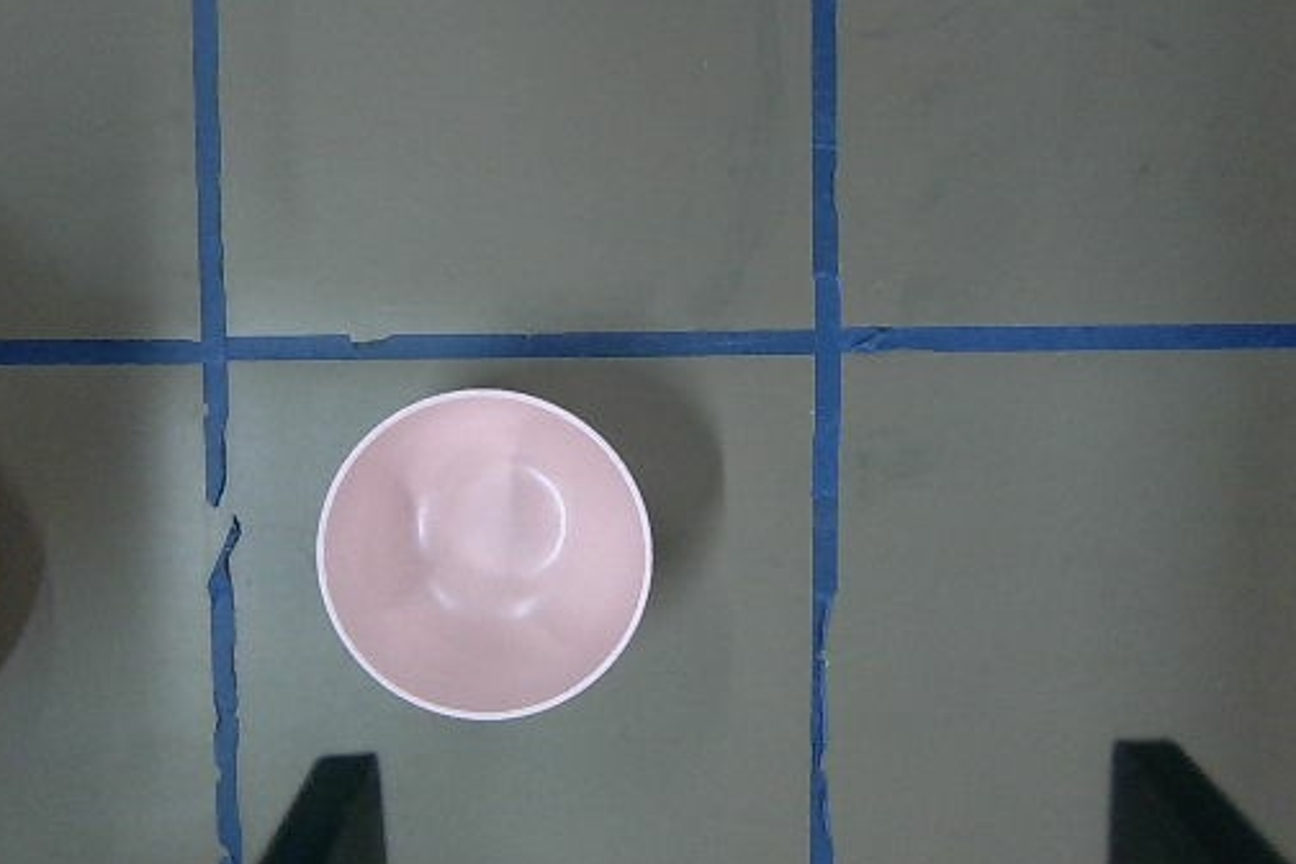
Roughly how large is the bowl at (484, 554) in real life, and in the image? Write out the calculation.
Actual size ≈ 11.9 cm
Edge pixels: (317, 555), (651, 555)
Apparent size = 651 - 317 = 334 px
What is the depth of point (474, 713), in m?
0.427
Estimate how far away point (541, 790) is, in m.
0.484
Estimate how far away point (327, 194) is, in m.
0.467
